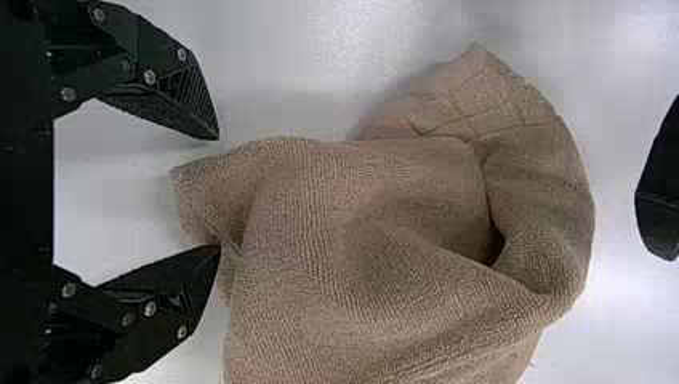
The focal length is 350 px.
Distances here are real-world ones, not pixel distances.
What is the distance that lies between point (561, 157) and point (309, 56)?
0.18 metres

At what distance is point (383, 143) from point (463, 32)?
0.10 metres

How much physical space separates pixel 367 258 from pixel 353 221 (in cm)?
2.2

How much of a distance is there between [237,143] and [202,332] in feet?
0.39

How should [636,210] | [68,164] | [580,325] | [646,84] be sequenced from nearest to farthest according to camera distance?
[68,164], [636,210], [646,84], [580,325]

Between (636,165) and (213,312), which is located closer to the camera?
(213,312)

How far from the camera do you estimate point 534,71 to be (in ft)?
0.90

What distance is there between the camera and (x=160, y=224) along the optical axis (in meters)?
0.19

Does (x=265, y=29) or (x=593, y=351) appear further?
(x=593, y=351)

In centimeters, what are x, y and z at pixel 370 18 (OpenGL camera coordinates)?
(1.6, 10.8, -21.7)

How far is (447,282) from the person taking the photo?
17.9 centimetres

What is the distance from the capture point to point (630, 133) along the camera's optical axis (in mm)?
334

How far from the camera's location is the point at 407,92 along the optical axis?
0.765 ft

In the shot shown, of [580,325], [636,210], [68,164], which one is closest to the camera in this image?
[68,164]

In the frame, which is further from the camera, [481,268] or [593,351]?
[593,351]

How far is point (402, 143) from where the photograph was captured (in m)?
0.23

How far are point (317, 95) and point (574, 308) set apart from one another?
1.114ft

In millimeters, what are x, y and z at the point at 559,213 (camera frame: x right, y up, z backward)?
(135, -15, -217)

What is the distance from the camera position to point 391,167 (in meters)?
0.21

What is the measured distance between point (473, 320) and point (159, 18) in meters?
0.22

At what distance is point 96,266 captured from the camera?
0.19m

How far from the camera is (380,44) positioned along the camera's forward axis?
0.22 meters

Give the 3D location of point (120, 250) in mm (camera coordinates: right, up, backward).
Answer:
(-123, -33, -189)
